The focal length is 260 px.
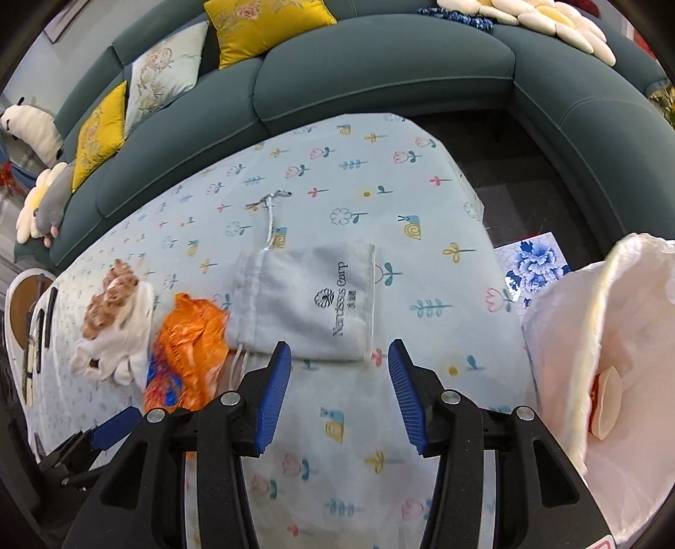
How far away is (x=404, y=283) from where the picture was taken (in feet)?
0.518

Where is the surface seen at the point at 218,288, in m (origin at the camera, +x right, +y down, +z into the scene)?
(-0.097, 0.003, 0.194)

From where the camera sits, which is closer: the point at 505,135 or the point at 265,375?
the point at 265,375

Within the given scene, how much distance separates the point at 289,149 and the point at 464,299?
0.698 ft

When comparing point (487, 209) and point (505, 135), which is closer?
point (487, 209)

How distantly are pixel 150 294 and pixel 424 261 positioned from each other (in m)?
0.241

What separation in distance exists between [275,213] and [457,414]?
19.2 cm

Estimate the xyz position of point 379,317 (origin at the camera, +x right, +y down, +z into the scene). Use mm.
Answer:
(24, 20, 154)

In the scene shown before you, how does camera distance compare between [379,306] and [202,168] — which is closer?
[379,306]

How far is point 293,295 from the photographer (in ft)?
0.522

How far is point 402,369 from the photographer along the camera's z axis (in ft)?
0.319

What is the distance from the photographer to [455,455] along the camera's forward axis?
0.168 feet

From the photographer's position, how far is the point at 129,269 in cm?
16.8

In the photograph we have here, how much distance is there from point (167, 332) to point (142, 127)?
3.103 ft

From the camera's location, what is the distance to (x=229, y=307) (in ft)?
0.607

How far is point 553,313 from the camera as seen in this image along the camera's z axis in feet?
0.446

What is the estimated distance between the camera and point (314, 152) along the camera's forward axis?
22.5 centimetres
